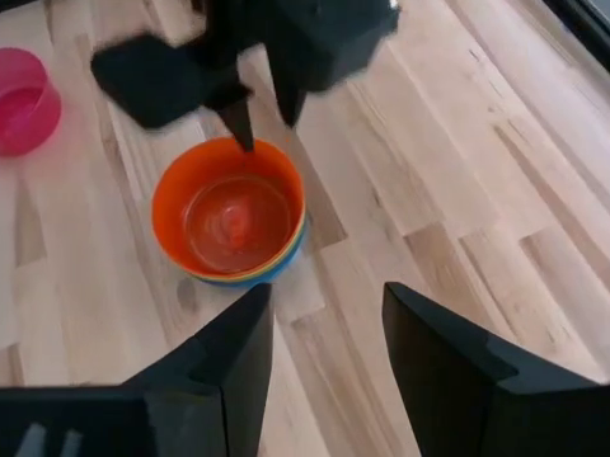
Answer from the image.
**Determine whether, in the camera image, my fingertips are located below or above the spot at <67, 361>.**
Above

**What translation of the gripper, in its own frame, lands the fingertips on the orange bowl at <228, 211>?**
Left by 68mm, then down by 56mm, then forward by 249mm

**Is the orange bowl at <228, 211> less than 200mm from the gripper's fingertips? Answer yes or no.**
No

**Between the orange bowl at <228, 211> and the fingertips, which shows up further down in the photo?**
The fingertips

